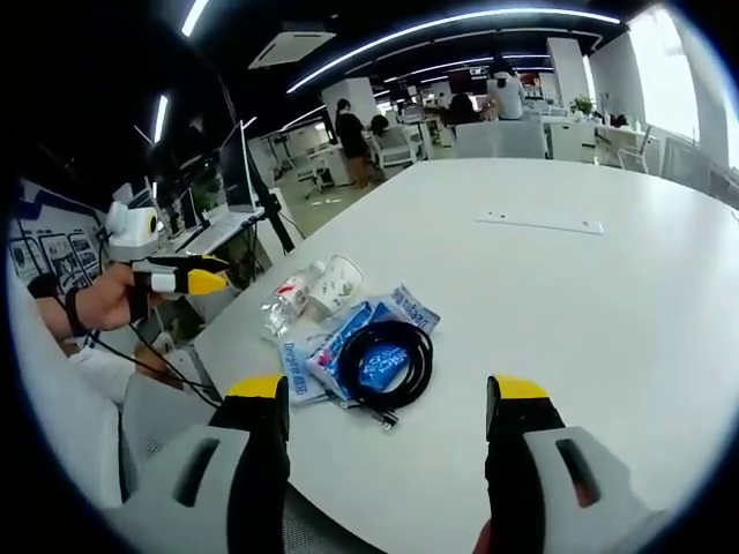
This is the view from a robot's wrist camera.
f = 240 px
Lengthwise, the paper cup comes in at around 92 millimeters.
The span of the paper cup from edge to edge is 52 millimeters.
